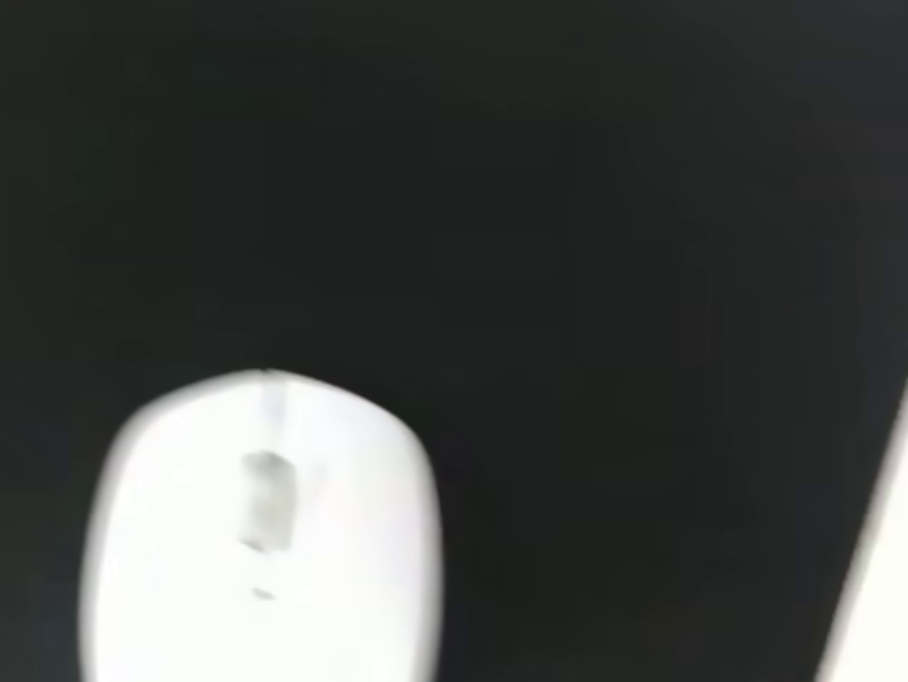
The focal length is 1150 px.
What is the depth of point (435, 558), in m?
0.218
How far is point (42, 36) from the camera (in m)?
0.211
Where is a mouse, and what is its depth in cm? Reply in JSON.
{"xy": [261, 618], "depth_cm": 21.7}
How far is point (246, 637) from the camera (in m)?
0.217
